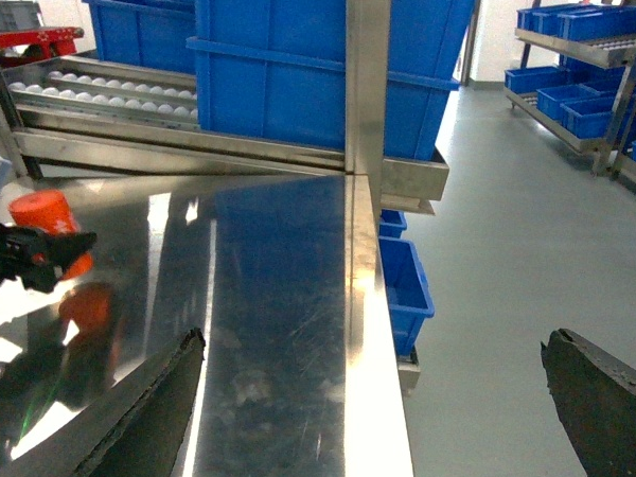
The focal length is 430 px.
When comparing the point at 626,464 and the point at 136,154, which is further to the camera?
the point at 136,154

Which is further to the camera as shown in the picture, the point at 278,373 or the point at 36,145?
the point at 36,145

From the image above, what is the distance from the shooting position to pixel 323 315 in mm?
427

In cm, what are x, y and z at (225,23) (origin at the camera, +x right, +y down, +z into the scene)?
(-15.9, -36.8, 73.3)

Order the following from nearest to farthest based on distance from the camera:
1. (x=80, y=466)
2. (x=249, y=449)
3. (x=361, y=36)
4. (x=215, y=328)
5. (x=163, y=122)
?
(x=80, y=466)
(x=249, y=449)
(x=215, y=328)
(x=361, y=36)
(x=163, y=122)

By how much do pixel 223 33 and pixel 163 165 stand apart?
254 millimetres

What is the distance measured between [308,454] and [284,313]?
6.24 inches

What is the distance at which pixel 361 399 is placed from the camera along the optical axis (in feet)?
1.102

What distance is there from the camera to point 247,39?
2.433ft

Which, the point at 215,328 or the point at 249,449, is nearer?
the point at 249,449

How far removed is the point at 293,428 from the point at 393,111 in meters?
0.615

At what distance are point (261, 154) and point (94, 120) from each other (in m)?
0.307

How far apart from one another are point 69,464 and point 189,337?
1.51 inches

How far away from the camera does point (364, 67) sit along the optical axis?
65.6 cm

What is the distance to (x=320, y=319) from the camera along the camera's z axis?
422 mm

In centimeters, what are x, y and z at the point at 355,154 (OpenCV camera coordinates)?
(6.5, -14.5, 73.1)

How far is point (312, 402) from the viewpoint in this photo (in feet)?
1.100

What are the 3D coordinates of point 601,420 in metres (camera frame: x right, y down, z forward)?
(0.053, 0.034, 0.076)

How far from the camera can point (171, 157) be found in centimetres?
76.2

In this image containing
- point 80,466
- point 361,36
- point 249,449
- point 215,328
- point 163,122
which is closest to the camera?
point 80,466

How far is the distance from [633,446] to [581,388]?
1.3 centimetres

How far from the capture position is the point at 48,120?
0.784 metres

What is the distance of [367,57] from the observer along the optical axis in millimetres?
648
